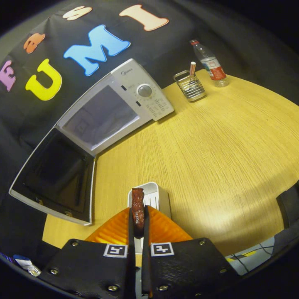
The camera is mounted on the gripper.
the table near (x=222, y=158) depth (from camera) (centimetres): 24
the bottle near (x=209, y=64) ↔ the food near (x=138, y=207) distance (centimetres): 49
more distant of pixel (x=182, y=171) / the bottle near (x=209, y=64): bottle near (x=209, y=64)
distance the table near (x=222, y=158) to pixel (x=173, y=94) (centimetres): 44
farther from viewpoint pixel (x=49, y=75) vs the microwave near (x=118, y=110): pixel (x=49, y=75)
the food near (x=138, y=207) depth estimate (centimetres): 11
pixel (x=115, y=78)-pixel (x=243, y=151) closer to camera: pixel (x=243, y=151)
